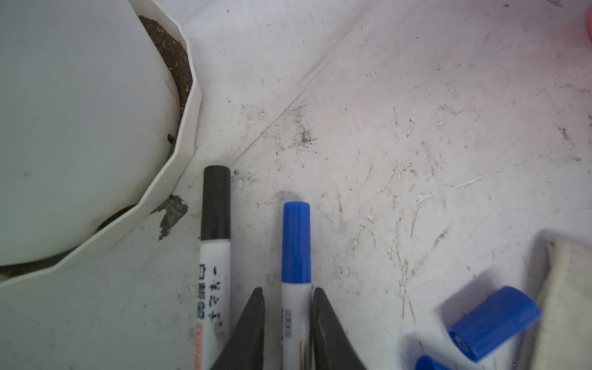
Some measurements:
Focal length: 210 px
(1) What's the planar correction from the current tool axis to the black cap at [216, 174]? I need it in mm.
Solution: The gripper should go 35 mm left and 45 mm up.
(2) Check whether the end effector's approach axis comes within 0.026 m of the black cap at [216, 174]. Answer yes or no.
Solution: No
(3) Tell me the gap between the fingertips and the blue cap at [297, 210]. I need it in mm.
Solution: Distance is 39 mm.
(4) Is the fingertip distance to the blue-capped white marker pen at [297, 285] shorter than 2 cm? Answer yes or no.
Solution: Yes
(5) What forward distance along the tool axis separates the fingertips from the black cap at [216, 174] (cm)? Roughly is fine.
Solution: The black cap at [216, 174] is 3 cm ahead.
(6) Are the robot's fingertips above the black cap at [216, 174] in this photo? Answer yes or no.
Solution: No.
